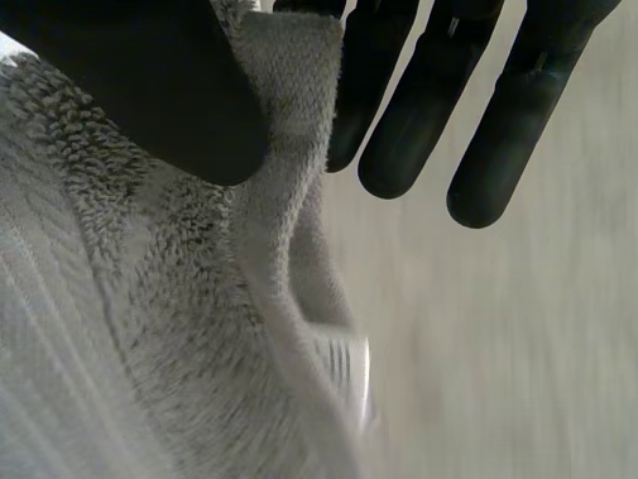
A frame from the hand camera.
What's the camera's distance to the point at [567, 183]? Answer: ~21.8in
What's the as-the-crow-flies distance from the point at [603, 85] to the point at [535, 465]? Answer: ~16.9in
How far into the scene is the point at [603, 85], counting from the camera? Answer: ~21.6in
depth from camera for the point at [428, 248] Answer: ~23.5in
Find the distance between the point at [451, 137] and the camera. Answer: ~23.5in
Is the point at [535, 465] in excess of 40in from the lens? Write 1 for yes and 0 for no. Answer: 0
